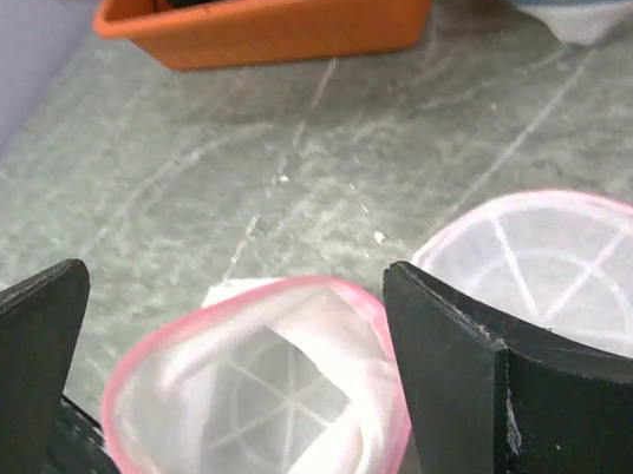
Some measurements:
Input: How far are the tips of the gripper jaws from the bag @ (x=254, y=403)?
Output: Approximately 9.7 in
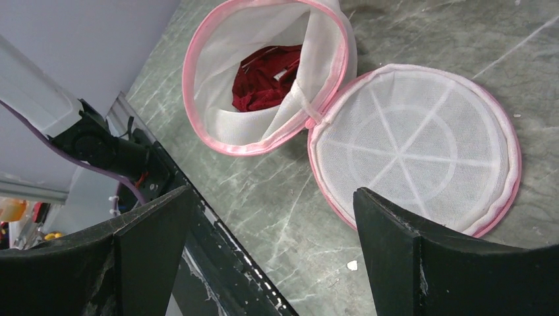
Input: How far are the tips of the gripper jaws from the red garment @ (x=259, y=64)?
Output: Approximately 9.9 in
